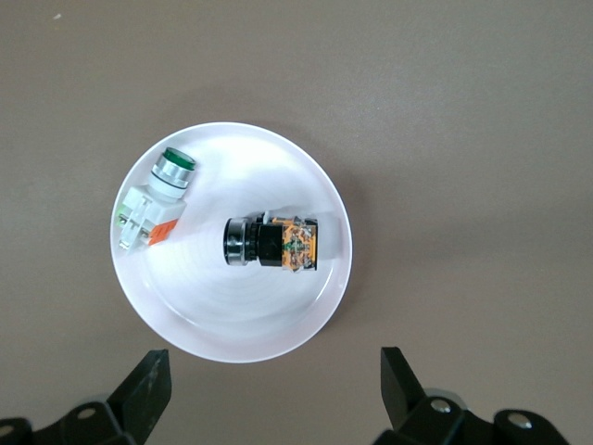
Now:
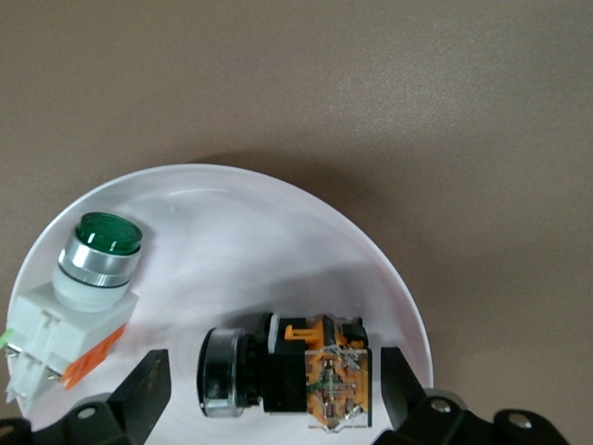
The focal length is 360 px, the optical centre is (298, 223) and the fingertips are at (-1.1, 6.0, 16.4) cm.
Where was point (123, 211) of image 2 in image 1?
[184, 150]
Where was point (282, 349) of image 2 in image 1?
[271, 224]
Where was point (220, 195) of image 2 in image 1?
[241, 143]
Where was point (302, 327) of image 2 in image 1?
[282, 219]
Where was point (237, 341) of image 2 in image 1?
[245, 224]
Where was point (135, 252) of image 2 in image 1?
[192, 170]
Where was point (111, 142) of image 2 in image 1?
[179, 110]
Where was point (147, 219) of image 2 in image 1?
[197, 156]
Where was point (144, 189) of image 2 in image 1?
[198, 137]
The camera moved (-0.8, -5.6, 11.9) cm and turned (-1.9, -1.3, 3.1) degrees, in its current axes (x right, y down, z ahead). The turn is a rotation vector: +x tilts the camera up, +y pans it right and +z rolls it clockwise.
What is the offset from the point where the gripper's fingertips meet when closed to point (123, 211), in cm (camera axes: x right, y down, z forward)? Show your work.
In image 1: (184, 150)
Lens distortion: small
Without the rotation = (184, 150) rotated by (1.9, 1.3, -3.1) degrees = (188, 144)
Disparity in y = 144 - 211 = -67 px
Pixels from centre = 144 - 223 = -79 px
Depth = (focal length × move down - pixels from centre × move ahead) / disparity = (360 × (-5.6) - (-79) × 11.9) / (-67) = (-2016 - (-940.1)) / (-67) = -1075.9 / (-67) = 16.1 cm
Right of the camera = (x - centre x) × depth / focal length = (123 - 298) × 16.1 / 360 = -7.8 cm
Down from the camera = (y - centre y) × depth / focal length = (211 - 223) × 16.1 / 360 = -0.5 cm
From the fingertips = (right, down, depth) - fingertips = (-7.8, -0.5, 16.1) - (-1.1, 6.0, 16.4) = (-6.7, -6.5, -0.3) cm
If I closed now, would that point be between the fingertips? no
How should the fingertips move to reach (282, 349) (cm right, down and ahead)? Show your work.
In image 1: (271, 224)
Lens distortion: small
Without the rotation = (271, 224) rotated by (1.9, 1.3, -3.1) degrees = (279, 213)
Disparity in y = 213 - 349 = -136 px
Pixels from centre = 213 - 223 = -10 px
Depth = (focal length × move down - pixels from centre × move ahead) / disparity = (360 × (-5.6) - (-10) × 11.9) / (-136) = (-2016 - (-119)) / (-136) = -1897 / (-136) = 13.9 cm
Right of the camera = (x - centre x) × depth / focal length = (282 - 298) × 13.9 / 360 = -0.6 cm
Down from the camera = (y - centre y) × depth / focal length = (349 - 223) × 13.9 / 360 = 4.9 cm
From the fingertips = (right, down, depth) - fingertips = (-0.6, 4.9, 13.9) - (-1.1, 6.0, 16.4) = (0.5, -1.1, -2.5) cm
If I closed now, would that point be between the fingertips? maybe
